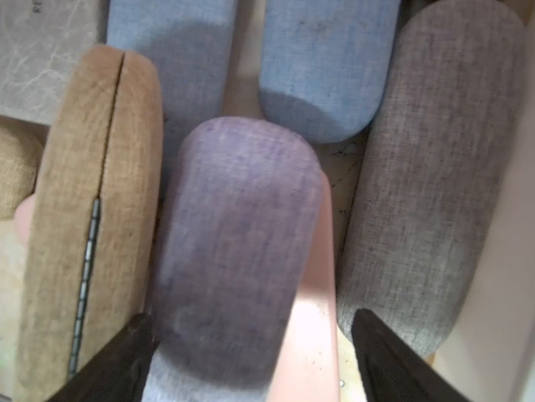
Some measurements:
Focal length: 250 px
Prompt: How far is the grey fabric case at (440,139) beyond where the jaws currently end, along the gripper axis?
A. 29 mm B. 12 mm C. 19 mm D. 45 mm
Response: D.

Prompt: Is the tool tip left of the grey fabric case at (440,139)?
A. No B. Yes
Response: B.

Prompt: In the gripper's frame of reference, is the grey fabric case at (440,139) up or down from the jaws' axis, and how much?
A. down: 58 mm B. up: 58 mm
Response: B.

